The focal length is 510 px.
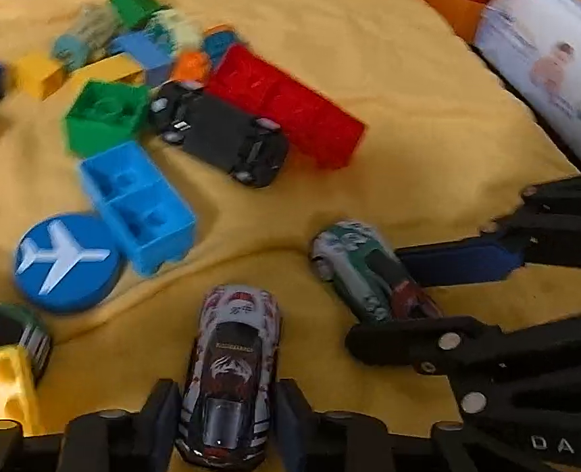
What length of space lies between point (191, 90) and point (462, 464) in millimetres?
180

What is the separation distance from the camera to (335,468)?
9.5 centimetres

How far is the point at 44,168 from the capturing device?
19.3 cm

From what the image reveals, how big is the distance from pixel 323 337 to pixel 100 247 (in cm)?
8.7

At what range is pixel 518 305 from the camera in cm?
22.2

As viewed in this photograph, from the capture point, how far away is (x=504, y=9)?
0.375m

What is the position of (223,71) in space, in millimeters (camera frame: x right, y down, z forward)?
(-28, -72, 211)

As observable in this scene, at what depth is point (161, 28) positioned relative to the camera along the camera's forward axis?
24.8 cm

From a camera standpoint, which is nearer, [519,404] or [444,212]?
[519,404]

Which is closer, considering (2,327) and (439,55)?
(2,327)

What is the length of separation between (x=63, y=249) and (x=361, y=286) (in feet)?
0.359

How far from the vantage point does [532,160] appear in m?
0.298

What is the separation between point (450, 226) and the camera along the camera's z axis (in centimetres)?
23.8

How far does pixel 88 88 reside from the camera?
0.665 feet

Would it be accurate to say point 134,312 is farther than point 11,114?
No

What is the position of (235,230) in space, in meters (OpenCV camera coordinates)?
(-0.022, -0.002, 0.199)

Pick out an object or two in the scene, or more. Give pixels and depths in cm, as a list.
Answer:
- white car (228, 371): 13.8 cm

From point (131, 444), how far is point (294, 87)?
0.555 feet
